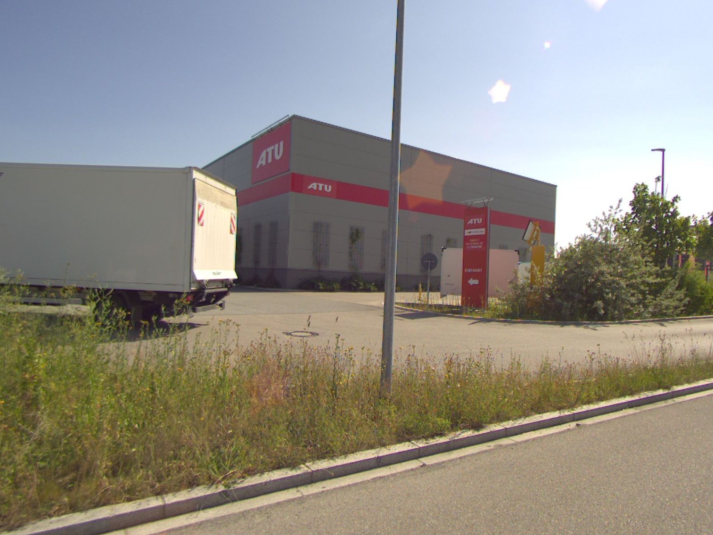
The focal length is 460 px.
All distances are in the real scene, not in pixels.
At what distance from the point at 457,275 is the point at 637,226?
6747 mm

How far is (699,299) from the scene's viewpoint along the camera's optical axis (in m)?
18.1

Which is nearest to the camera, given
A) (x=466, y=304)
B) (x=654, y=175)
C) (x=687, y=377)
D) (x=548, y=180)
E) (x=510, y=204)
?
(x=687, y=377)

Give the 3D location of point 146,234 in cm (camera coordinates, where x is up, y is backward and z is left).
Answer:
(61, -913, 408)

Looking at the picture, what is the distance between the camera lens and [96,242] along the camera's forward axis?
30.3ft

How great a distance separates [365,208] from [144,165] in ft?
65.7

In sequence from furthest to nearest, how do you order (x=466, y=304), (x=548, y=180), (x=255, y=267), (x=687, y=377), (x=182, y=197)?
(x=548, y=180) > (x=255, y=267) > (x=466, y=304) > (x=182, y=197) > (x=687, y=377)

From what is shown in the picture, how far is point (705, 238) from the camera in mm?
22714

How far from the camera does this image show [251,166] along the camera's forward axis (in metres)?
29.8

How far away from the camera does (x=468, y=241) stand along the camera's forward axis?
16635 mm

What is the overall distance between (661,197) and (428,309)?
38.1 ft

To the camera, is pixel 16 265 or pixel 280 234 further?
pixel 280 234

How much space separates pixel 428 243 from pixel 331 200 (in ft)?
26.1

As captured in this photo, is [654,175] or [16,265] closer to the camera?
[16,265]

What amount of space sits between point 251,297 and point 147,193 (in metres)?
8.99

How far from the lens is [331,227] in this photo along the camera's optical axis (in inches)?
1067

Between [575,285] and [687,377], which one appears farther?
[575,285]

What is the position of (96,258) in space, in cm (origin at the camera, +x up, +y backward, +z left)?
(17, -921, 508)

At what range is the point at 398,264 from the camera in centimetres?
2998

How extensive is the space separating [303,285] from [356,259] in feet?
13.5

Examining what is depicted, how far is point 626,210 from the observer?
19.7 metres

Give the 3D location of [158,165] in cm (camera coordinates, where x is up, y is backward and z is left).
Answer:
(189, -909, 382)

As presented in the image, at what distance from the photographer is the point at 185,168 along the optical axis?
355 inches
